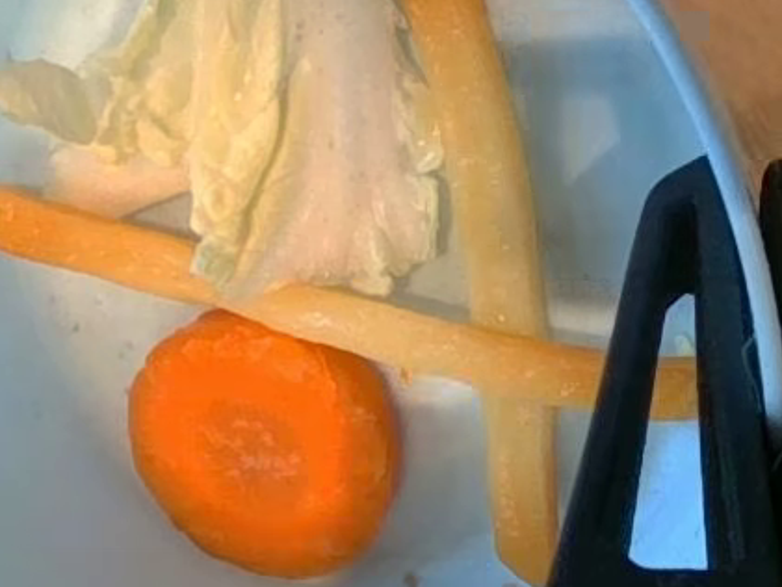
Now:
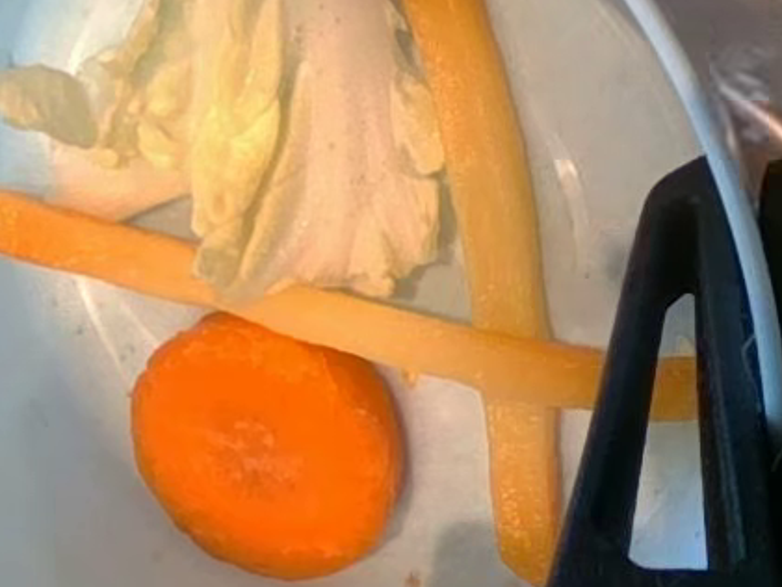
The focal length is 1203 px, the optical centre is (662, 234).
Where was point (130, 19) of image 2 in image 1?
moved
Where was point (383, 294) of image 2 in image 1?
moved
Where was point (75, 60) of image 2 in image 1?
moved
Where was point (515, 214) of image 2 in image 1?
moved
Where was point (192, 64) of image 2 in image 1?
moved
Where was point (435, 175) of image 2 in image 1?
moved
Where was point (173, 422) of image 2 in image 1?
moved
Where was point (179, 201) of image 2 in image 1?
moved
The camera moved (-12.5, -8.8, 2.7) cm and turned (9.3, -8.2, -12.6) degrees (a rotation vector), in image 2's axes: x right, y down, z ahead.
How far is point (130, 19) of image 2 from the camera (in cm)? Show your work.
Match in image 1: it moved, so can't triangulate
Depth by eye ≈ 14.1 cm
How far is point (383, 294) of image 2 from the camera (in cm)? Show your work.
Match in image 1: it moved, so can't triangulate
Depth by eye ≈ 13.6 cm
